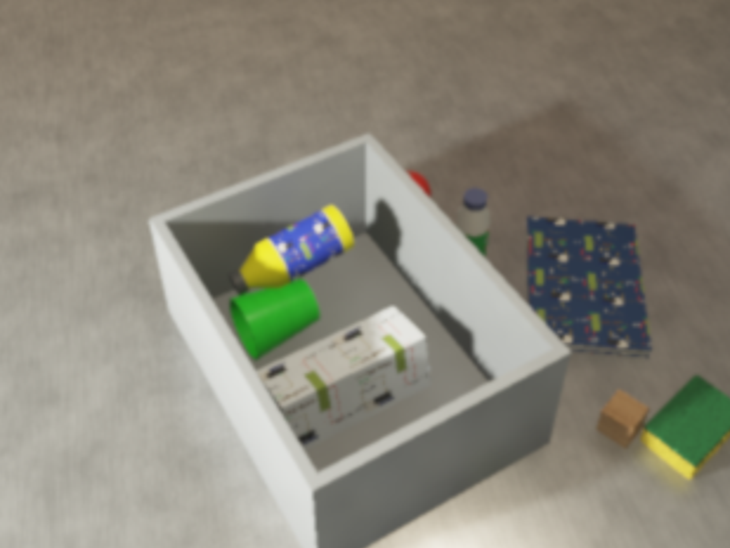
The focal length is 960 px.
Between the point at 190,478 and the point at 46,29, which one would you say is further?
the point at 46,29

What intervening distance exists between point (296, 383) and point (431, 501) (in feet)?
0.622

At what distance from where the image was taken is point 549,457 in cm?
111.6

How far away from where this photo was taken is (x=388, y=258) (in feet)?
4.279

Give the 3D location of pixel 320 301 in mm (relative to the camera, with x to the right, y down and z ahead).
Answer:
(-58, 34, 1260)

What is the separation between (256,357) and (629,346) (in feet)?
1.494

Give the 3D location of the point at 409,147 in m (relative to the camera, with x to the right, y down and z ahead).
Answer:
(0.069, -0.193, 1.462)

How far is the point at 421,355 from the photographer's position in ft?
3.681

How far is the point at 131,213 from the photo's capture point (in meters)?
1.369

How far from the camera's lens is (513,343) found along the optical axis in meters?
1.076

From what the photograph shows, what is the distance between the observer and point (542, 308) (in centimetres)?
123.8

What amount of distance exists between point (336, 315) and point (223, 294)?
15.3 cm

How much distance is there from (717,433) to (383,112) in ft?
2.300

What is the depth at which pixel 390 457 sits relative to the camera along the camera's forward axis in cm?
93.8

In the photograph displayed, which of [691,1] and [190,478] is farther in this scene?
[691,1]

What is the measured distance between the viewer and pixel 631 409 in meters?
1.109

